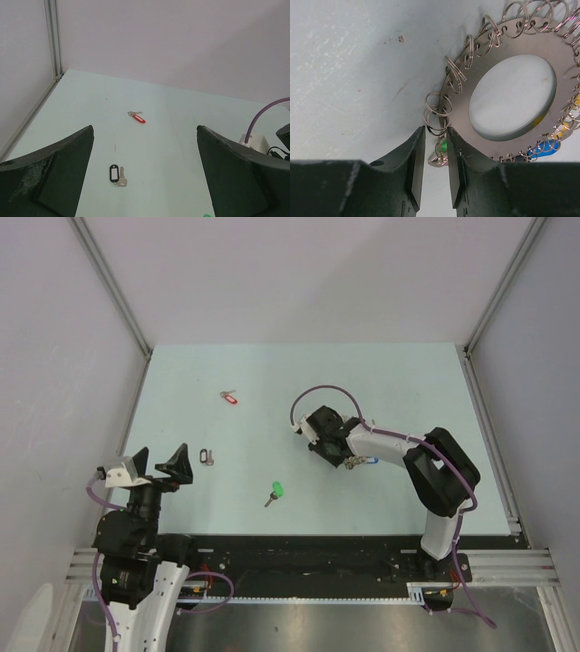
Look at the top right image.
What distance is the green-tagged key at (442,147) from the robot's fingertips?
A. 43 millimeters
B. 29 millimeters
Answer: B.
